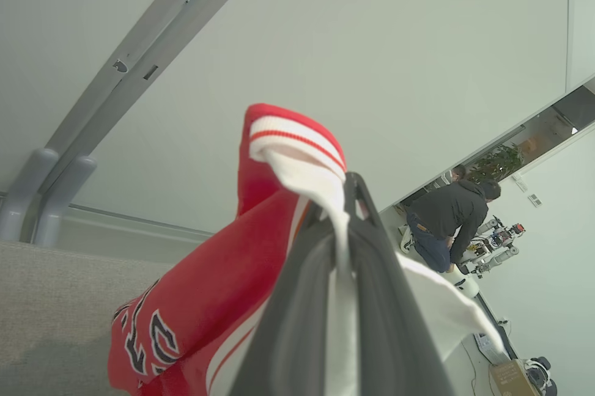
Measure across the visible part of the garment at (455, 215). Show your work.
Actual size ≈ 53.4 cm
Edges: (433, 234), (484, 193)
Apparent size = √((484 − 433)² + (234 − 193)²) = 65 px
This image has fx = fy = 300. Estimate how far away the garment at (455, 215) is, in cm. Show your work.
Distance from the camera = focal length × actual size ÷ apparent size = 300 × 53.4 ÷ 65 = 246.5 cm
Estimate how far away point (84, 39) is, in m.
0.430
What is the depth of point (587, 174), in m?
3.106
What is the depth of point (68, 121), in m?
0.518
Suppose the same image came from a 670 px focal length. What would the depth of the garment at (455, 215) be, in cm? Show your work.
Distance from the camera = focal length × actual size ÷ apparent size = 670 × 53.4 ÷ 65 = 550.4 cm
